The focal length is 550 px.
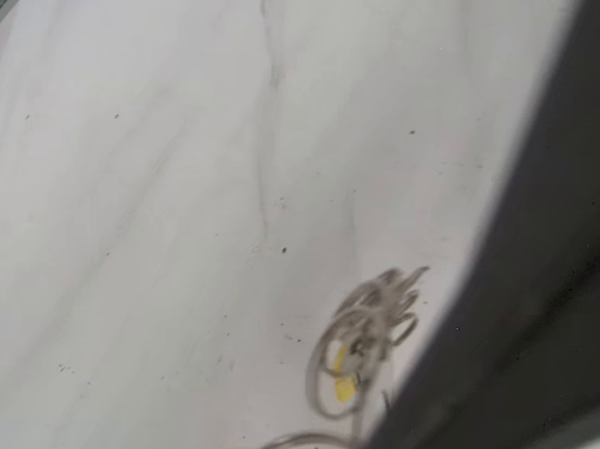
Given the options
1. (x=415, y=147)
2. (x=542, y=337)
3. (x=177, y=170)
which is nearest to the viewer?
(x=542, y=337)

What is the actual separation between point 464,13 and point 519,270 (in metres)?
0.336

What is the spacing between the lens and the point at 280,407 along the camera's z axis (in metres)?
0.269

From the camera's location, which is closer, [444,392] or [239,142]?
[444,392]

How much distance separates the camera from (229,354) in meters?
0.286

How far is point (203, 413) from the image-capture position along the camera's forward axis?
0.272m

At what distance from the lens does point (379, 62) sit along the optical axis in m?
0.364

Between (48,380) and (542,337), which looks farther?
(48,380)

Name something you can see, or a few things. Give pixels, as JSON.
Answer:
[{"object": "yellow tag", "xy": [341, 377]}]

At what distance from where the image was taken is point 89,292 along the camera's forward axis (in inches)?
12.56

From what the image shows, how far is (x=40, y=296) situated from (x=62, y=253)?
2.9 cm

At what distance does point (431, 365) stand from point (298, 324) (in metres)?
0.218

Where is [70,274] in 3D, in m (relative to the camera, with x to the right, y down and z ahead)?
(-0.144, 0.029, 0.327)

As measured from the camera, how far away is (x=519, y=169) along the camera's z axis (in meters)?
0.067

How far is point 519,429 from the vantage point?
65 mm

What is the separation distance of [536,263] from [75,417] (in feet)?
0.918

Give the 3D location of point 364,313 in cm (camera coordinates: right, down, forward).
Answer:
(3.1, 4.4, 28.6)

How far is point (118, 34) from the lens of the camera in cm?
42.4
